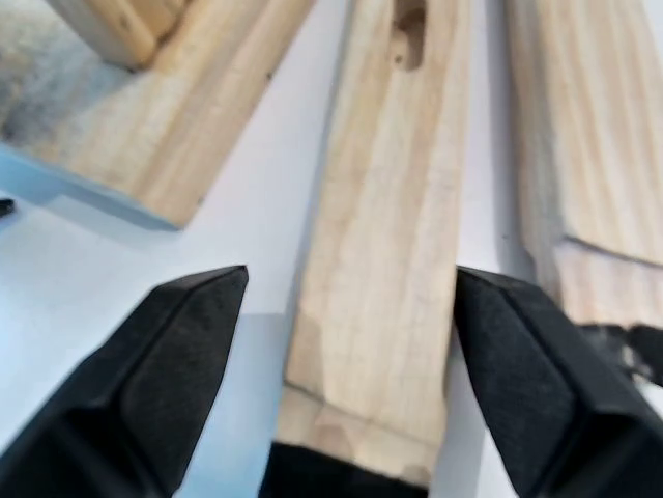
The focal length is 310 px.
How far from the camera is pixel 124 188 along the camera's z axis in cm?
9.6

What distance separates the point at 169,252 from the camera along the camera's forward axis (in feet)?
0.373

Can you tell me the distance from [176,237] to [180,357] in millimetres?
64

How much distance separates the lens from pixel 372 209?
93 millimetres

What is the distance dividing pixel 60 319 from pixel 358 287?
104 millimetres

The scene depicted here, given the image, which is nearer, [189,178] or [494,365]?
[494,365]

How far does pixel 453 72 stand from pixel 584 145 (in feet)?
0.154

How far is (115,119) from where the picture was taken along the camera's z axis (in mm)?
102

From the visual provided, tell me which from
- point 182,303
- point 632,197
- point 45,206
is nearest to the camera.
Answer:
point 182,303

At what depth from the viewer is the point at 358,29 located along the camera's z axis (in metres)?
0.112

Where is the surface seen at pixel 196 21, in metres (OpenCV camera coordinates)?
(-0.049, -0.085, 0.110)

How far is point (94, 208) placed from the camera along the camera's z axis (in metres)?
0.119

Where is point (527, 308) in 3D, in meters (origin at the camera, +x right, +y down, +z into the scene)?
(0.040, 0.009, 0.065)

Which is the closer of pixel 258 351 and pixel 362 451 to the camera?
pixel 362 451

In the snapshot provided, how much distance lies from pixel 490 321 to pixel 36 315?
0.144m

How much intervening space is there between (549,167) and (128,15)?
0.442 feet

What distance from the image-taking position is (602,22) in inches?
4.27

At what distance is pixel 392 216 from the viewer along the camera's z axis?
92 mm

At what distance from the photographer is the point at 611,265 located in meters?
0.085

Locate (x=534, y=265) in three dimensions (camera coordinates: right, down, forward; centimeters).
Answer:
(6.7, 0.0, 10.7)

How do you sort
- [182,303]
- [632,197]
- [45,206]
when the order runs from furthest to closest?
[45,206]
[632,197]
[182,303]

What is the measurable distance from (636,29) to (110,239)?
20.5 cm
